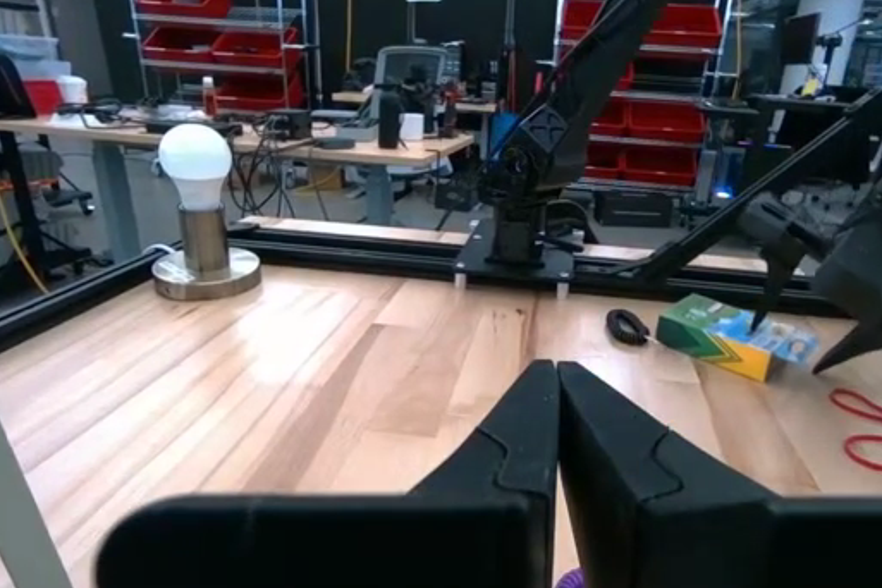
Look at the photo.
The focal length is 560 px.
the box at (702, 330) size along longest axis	12.6 centimeters.
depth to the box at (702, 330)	46.5 centimeters.
